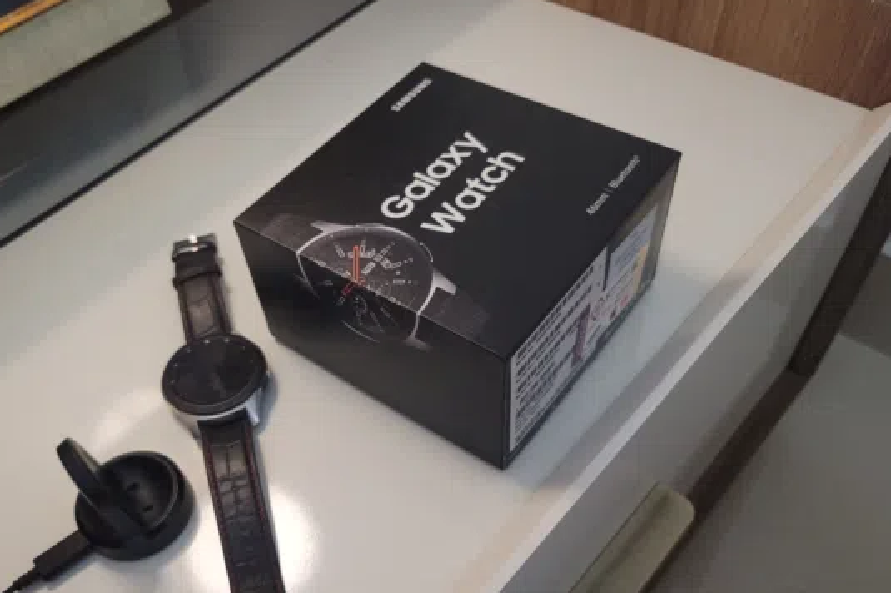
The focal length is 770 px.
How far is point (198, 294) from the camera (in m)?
0.37
